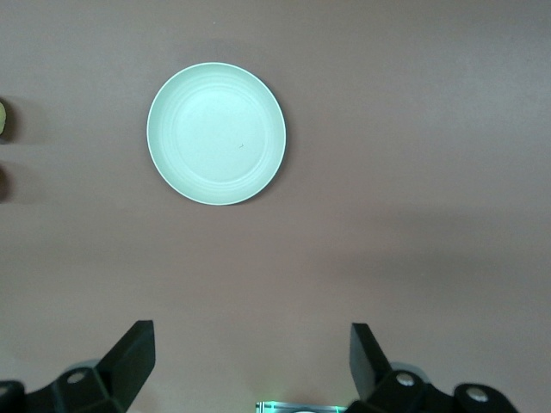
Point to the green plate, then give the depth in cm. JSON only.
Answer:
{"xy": [216, 133], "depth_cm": 55.6}

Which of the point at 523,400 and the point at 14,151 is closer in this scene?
the point at 14,151

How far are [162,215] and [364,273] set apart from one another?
37.7 centimetres

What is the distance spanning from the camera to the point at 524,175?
550 millimetres

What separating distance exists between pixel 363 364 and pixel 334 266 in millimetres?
482

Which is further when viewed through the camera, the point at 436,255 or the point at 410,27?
the point at 436,255

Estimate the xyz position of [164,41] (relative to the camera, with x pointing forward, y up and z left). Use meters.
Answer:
(0.533, 0.268, 0.182)

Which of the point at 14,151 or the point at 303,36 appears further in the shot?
the point at 14,151

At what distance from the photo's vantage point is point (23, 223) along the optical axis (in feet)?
2.006

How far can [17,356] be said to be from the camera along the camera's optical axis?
0.672m

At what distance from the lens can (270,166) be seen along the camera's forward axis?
55.4cm

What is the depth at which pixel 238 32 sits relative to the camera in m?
0.525

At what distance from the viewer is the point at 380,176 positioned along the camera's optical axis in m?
0.562

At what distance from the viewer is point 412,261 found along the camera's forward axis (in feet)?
1.932

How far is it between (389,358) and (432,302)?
0.136 metres

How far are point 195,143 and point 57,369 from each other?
0.551 metres

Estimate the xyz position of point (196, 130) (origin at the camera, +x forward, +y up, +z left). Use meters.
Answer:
(0.556, 0.130, 0.135)

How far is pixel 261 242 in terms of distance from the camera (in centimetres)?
59.6
